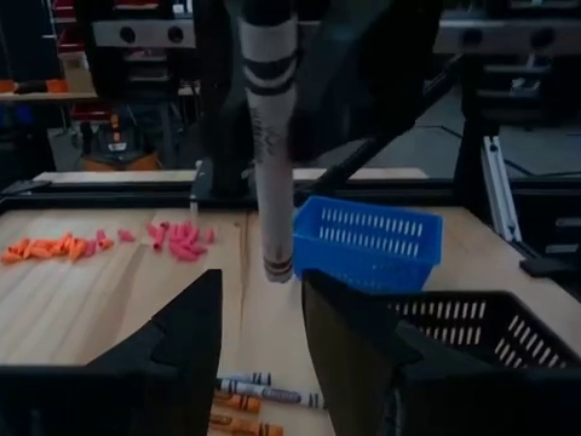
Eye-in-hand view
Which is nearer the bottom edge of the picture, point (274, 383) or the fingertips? point (274, 383)
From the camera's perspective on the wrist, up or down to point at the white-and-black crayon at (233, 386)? down
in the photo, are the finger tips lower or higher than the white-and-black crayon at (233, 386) higher
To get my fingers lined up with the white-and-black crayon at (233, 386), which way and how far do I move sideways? 1.1 cm to the left
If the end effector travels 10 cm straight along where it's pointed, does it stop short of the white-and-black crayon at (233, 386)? yes
